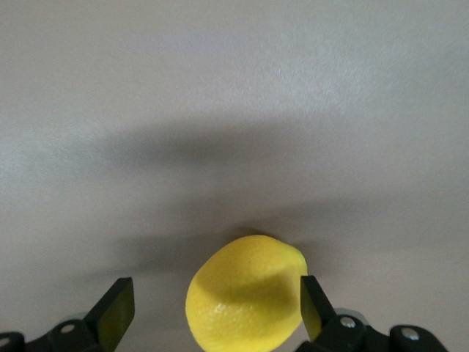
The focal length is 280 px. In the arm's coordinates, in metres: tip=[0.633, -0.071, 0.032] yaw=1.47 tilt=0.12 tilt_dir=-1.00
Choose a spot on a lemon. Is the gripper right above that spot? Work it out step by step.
Lemon: pixel (245, 304)
Going straight down, the gripper lands at: (217, 280)
Gap right in the picture ≈ 0.017 m
Gap up in the picture ≈ 0.000 m
Picture right, in the arm's axes = (cos(yaw), sin(yaw)) = (cos(1.47), sin(1.47)) = (0.101, 0.995)
Picture up, in the arm's axes = (-sin(yaw), cos(yaw)) = (-0.995, 0.101)
Move = gap right * picture right + gap up * picture up = 0.017 * (0.101, 0.995) + 0.000 * (-0.995, 0.101) = (0.002, 0.017) m
New position = tip + move = (0.633, -0.071) + (0.002, 0.017) = (0.635, -0.054) m
Distance to move = sqrt(0.002^2 + 0.017^2) = 0.017 m
Lined up (within 0.02 m)? 0.017 < 0.02, so yes
